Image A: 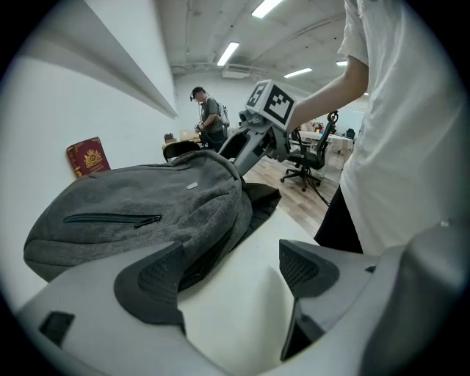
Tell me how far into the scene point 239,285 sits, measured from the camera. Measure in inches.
3.7 inches.
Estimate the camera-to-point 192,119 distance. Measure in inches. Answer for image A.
142.9 inches.
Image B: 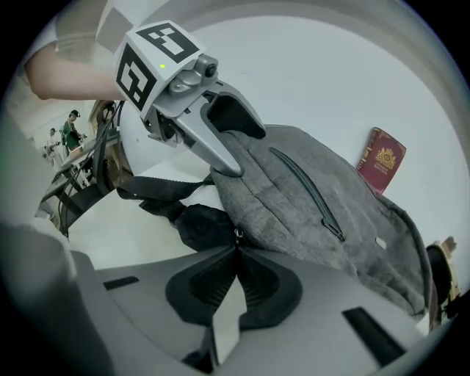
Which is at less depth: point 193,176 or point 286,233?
Point 286,233.
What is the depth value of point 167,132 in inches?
4.3 inches.
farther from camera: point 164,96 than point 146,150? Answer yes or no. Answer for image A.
Yes.
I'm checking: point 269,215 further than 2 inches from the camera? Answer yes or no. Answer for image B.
Yes.
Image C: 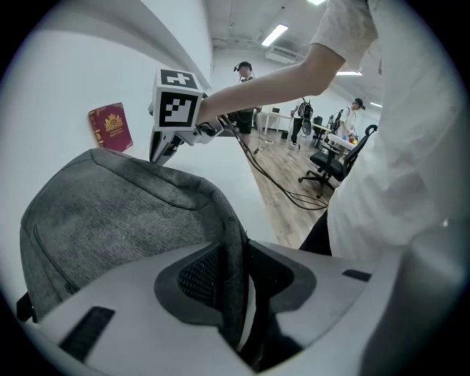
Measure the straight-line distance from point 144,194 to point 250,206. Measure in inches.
6.9 inches.
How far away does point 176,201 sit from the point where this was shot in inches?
5.7 inches.
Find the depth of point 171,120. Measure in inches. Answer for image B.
3.6 inches.
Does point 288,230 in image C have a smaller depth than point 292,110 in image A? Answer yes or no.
No.
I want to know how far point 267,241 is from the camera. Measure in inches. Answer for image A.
5.4 inches.
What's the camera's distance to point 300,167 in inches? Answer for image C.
81.4 inches.
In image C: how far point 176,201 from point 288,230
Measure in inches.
45.9 inches.
